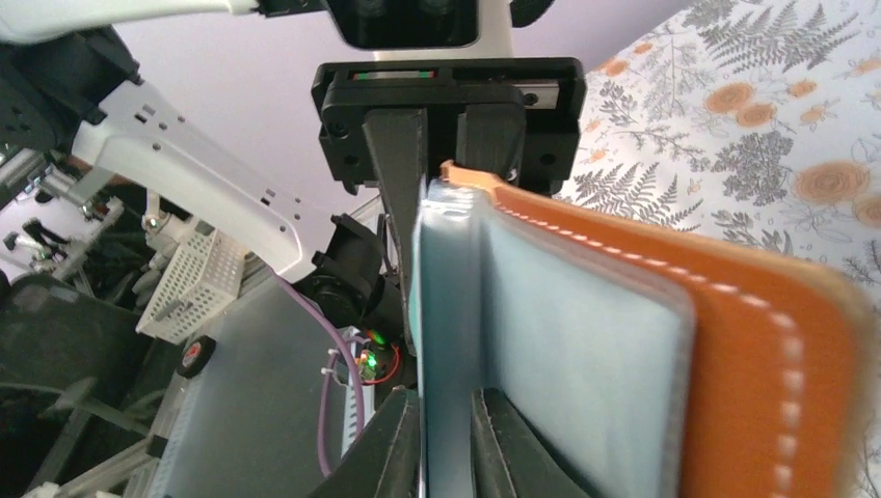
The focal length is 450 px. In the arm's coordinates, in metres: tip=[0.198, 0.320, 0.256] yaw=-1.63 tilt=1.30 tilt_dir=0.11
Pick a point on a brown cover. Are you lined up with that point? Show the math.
Brown cover: pixel (784, 342)
Going straight down, the gripper lands at: (456, 415)
Gap right in the image ≈ 0.057 m
Gap up in the image ≈ -0.021 m, ignoring height (the point only appears above the landing spot because of the viewpoint)
Image right, in the arm's axes = (cos(yaw), sin(yaw)) = (cos(-1.63), sin(-1.63)) = (-0.059, -0.998)
Image up, in the arm's axes = (-sin(yaw), cos(yaw)) = (0.998, -0.059)
Move = gap right × image right + gap up × image up = 0.057 × (-0.059, -0.998) + (-0.021) × (0.998, -0.059) = (-0.024, -0.056) m
Target = tip + move = (0.198, 0.320) + (-0.024, -0.056) = (0.174, 0.264) m
Distance to move = √((-0.024)² + (-0.056)²) = 0.061 m
Lined up (within 0.02 m)? 0.061 ≥ 0.02, so no
